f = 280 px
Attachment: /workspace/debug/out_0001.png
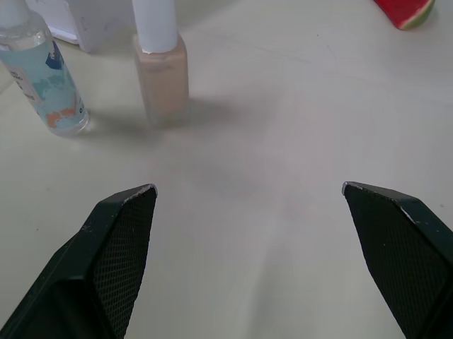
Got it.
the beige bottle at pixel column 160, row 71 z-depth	0.195 metres
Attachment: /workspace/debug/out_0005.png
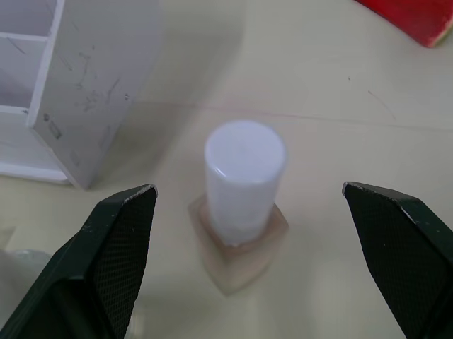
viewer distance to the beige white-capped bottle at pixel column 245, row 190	0.091 metres
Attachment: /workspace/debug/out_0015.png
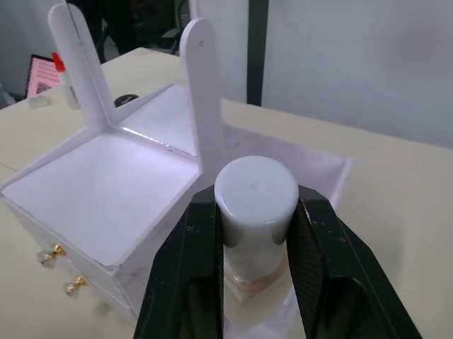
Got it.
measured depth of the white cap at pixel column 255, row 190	0.082 metres
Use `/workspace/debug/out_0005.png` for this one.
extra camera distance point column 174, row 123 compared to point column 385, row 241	0.169 metres
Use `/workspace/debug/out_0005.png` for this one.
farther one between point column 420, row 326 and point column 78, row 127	point column 78, row 127
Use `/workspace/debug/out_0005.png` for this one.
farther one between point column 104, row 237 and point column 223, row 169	point column 223, row 169
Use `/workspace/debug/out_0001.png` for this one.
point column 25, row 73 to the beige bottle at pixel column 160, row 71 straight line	0.084 metres
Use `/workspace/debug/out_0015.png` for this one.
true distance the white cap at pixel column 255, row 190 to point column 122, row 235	0.169 metres
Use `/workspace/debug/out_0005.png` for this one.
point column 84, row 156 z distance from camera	0.193 metres
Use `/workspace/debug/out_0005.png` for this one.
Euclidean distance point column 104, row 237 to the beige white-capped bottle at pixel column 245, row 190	0.045 metres
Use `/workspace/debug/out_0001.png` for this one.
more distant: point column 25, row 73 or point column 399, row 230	point column 25, row 73
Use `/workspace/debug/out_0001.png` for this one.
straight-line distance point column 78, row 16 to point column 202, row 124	0.151 metres
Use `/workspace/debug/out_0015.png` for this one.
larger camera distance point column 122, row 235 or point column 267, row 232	point column 122, row 235
